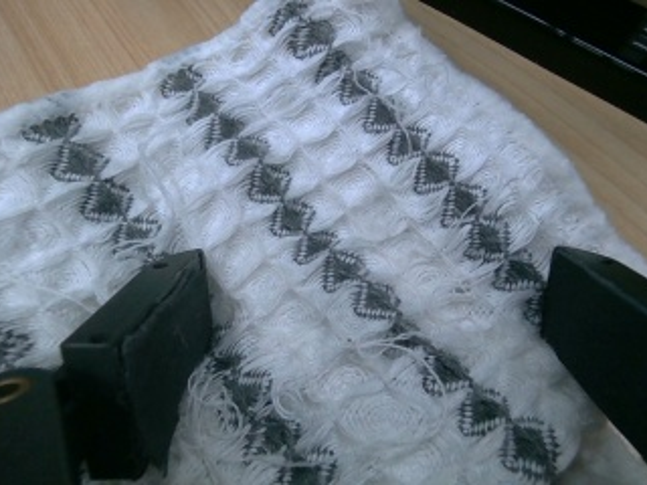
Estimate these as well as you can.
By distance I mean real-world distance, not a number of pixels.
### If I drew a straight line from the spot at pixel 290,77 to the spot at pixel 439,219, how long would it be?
Best guess: 6.3 centimeters.

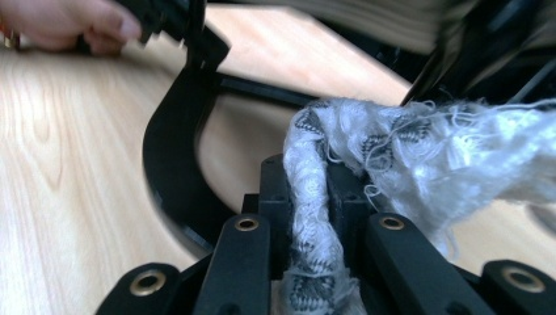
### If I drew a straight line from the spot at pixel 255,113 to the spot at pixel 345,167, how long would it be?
Best guess: 21.9 centimeters.

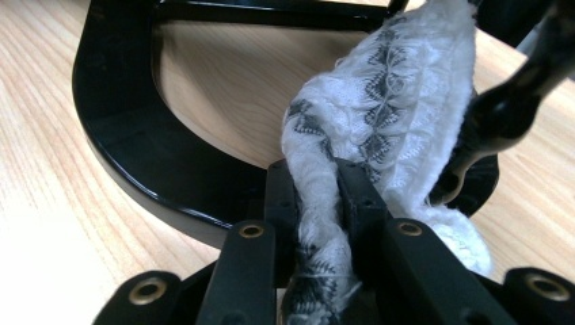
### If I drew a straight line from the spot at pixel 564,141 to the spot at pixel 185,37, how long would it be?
Best guess: 30.1 centimeters.

